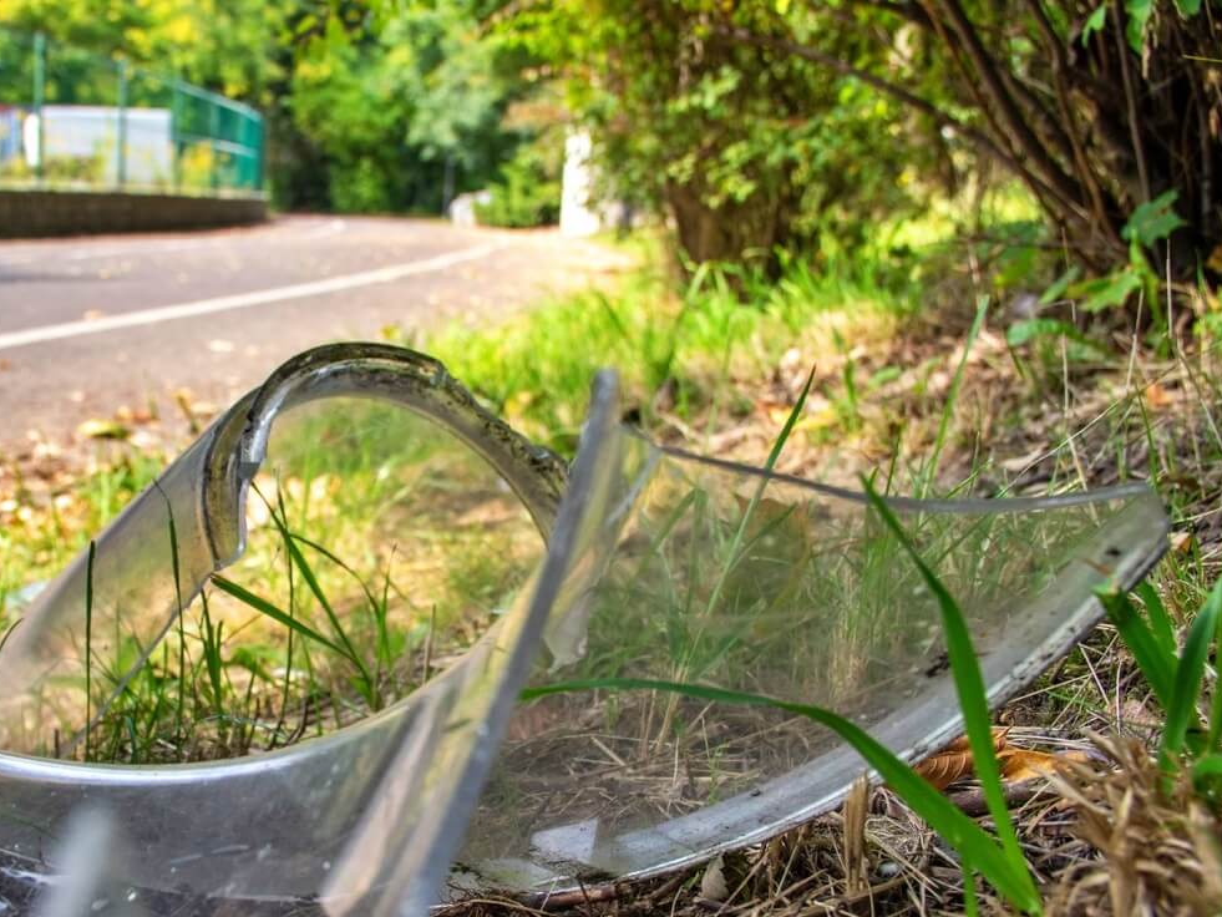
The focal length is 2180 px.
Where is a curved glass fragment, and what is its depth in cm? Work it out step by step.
Pixel: (786, 643)
Opposite edges: (461, 857), (1141, 486)
Size in the image = √((1141 − 461)² + (857 − 486)²) = 775 px
Real size ≈ 22.4 cm
Distance from the camera = focal length × real size ÷ size in the image = 2180 × 22.4 ÷ 775 = 63.0 cm
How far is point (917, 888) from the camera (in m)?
0.57
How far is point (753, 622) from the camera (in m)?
0.64
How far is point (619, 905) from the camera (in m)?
0.61
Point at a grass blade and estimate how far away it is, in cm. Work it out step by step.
Pixel: (878, 760)
Opposite edges: (533, 687), (1035, 885)
Size in the image = √((1035 − 533)² + (885 − 687)²) = 540 px
Real size ≈ 12.7 cm
Distance from the camera = focal length × real size ÷ size in the image = 2180 × 12.7 ÷ 540 = 51.3 cm
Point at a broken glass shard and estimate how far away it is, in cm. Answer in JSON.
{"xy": [317, 847], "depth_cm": 56.1}
